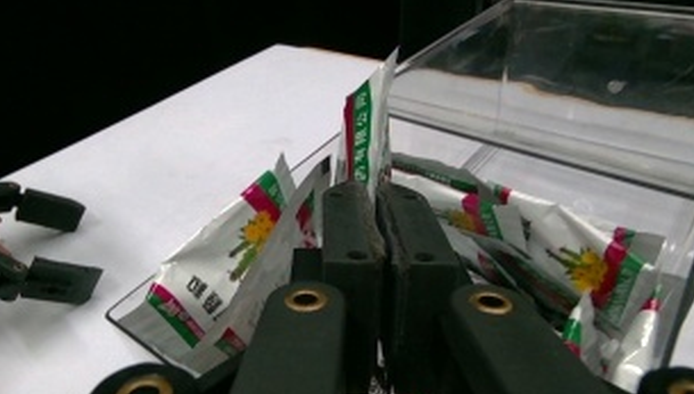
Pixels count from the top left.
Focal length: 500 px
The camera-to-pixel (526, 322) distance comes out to 6.7 cm.
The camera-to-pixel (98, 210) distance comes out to 37.2 cm.
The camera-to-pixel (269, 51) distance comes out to 61.8 cm.
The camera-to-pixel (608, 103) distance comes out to 34.5 cm.
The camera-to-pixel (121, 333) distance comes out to 27.4 cm.
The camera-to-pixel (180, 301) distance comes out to 16.3 cm.
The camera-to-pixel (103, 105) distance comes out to 127.0 cm.
